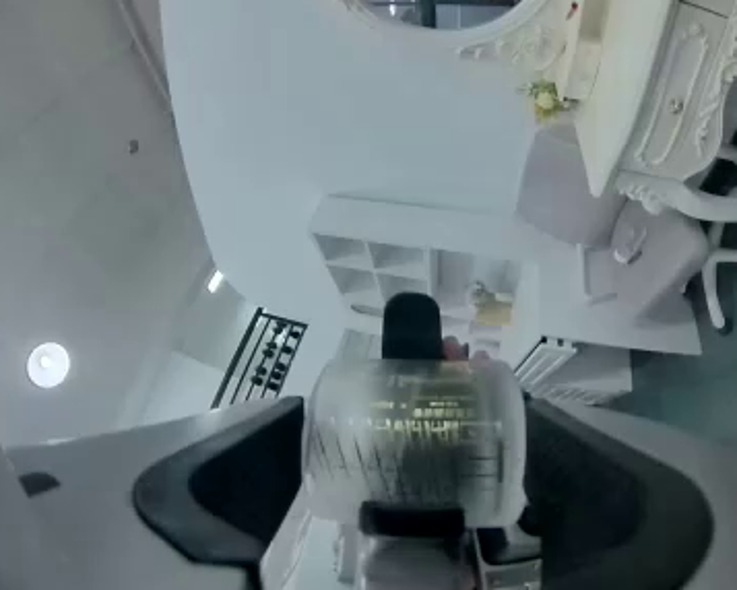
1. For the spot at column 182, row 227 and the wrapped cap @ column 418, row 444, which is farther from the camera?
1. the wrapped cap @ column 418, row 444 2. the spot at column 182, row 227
2. the spot at column 182, row 227
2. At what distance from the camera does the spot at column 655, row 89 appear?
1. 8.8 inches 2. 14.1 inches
2. 14.1 inches
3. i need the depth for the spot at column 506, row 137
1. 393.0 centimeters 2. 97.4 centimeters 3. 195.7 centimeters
2. 97.4 centimeters
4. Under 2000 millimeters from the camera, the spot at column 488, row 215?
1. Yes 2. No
1. Yes
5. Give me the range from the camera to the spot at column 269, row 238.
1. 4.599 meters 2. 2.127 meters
2. 2.127 meters
